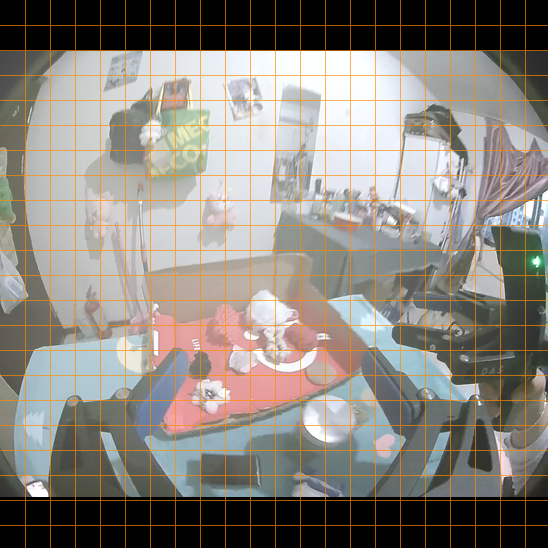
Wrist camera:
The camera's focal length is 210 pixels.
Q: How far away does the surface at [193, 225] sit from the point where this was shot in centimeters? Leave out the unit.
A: 116.2
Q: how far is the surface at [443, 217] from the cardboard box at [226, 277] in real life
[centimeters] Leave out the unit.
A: 205.7
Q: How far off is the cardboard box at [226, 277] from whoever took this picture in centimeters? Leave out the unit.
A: 42.4
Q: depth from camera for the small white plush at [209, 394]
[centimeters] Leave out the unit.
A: 29.0
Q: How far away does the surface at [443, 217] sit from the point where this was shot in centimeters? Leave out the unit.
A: 141.0
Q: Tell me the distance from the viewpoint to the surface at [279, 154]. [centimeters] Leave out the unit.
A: 112.8
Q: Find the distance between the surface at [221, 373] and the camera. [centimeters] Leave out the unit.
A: 33.9
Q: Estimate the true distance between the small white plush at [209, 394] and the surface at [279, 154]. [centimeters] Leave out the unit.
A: 131.8
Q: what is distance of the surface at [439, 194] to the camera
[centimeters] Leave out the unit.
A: 127.3
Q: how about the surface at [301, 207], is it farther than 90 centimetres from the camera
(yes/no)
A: yes
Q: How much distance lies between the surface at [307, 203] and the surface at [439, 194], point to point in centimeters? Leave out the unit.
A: 125.7
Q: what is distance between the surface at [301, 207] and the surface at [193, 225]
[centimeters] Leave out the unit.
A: 70.3
